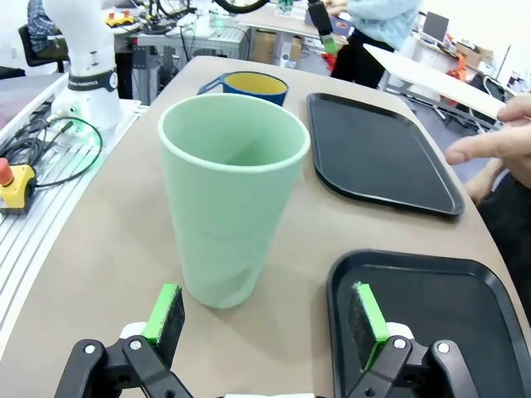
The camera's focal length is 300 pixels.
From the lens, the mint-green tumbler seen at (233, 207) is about 15.7 cm away.
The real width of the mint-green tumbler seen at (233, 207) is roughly 7.4 cm.
